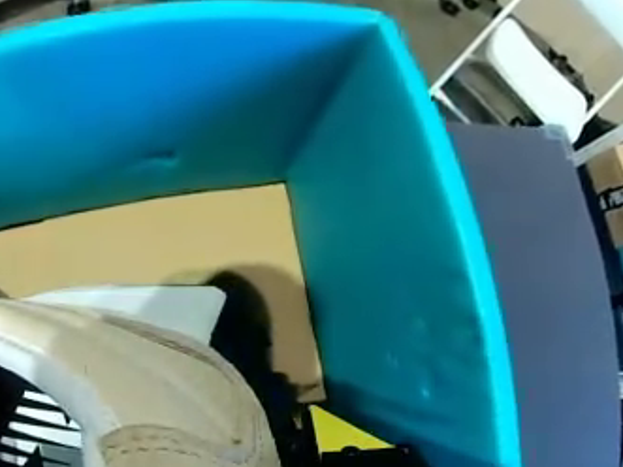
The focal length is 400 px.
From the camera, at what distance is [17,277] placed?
17.6cm

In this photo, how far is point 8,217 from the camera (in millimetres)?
170

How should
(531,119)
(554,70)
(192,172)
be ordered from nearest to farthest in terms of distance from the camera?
(192,172)
(554,70)
(531,119)

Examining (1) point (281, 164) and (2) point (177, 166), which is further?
(1) point (281, 164)

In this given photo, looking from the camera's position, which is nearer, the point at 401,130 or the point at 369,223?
the point at 401,130

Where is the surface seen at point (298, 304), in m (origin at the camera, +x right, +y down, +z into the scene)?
(-0.007, 0.039, 0.219)

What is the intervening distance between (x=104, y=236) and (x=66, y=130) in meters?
0.086

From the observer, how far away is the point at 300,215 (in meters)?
0.217

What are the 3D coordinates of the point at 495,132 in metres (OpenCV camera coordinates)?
(0.168, -0.093, 0.326)

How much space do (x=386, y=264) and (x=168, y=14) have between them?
0.107 m

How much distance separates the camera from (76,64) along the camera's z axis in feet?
0.319

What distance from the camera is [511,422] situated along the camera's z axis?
0.089m

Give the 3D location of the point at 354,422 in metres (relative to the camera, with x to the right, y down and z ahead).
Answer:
(0.023, 0.091, 0.177)

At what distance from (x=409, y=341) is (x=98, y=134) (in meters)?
0.139

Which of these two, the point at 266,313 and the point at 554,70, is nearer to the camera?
the point at 266,313

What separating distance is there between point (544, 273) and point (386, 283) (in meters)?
0.236

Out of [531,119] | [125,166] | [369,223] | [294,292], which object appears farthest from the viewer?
[531,119]

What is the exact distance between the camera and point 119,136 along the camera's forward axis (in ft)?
0.469

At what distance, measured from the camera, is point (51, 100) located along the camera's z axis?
0.107m

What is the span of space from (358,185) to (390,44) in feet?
0.180

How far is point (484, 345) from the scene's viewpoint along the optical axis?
0.308 ft

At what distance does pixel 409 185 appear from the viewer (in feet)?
0.386

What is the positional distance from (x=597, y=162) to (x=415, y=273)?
124.1cm
